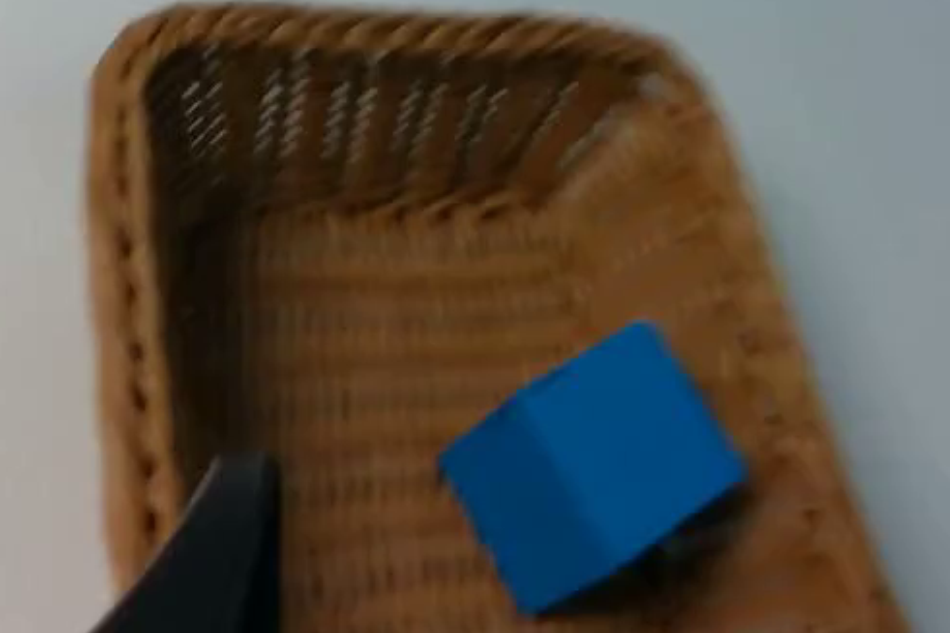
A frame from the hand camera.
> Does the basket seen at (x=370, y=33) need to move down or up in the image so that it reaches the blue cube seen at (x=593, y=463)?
down
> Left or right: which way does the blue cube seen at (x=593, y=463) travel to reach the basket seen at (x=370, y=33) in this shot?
left
